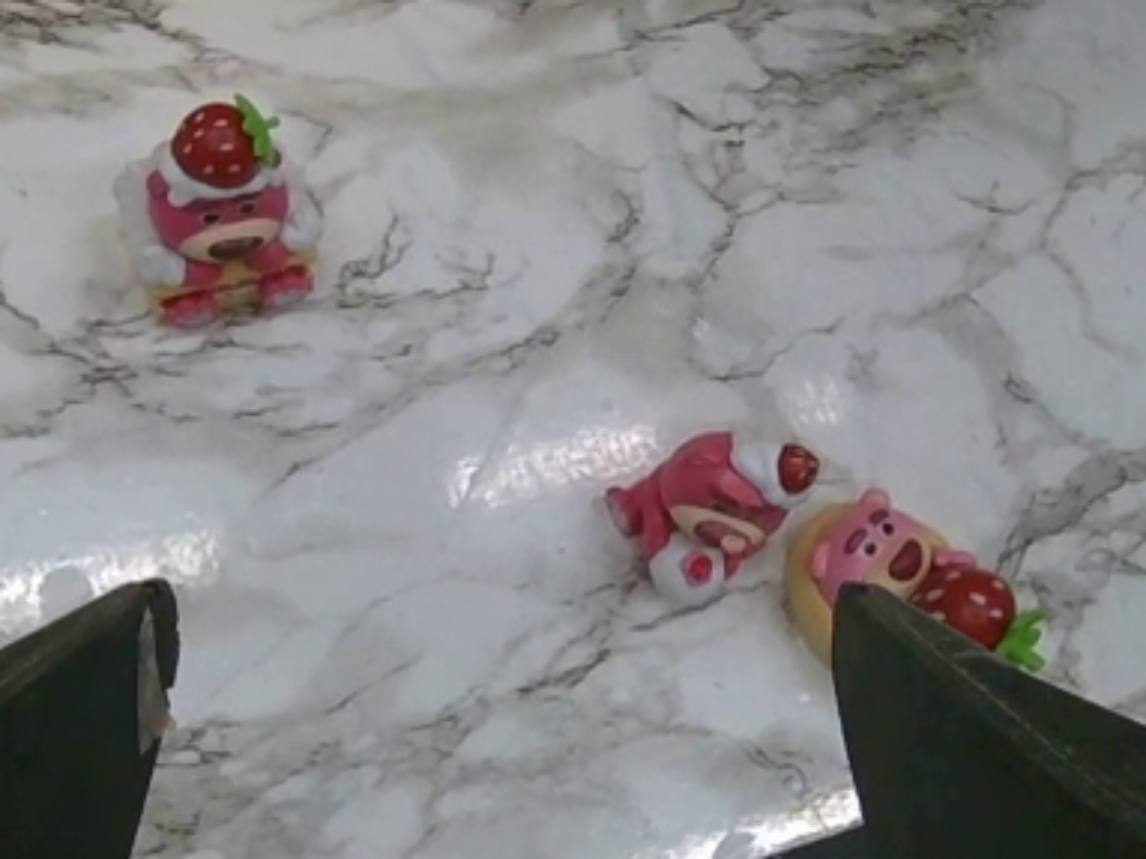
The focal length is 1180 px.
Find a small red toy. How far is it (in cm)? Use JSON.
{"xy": [725, 495], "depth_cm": 31.9}
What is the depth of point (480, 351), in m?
0.365
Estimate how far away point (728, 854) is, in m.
0.351
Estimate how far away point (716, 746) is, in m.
0.357
